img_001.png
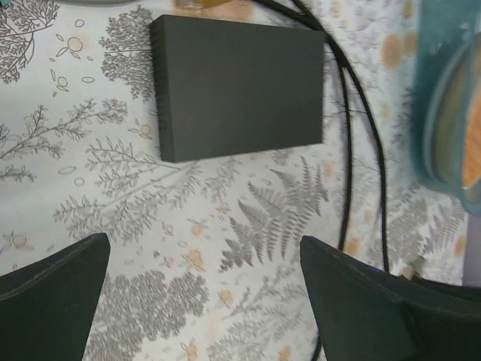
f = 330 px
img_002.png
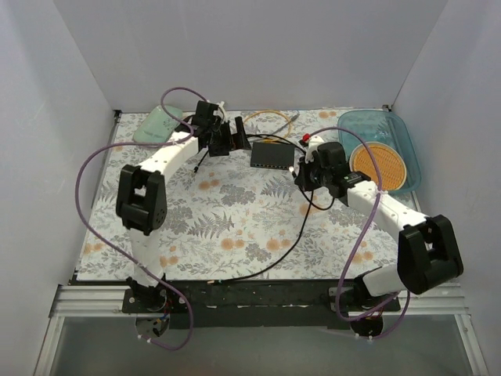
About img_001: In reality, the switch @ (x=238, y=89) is 10 cm wide.
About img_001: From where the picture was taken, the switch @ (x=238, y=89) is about 25 cm away.
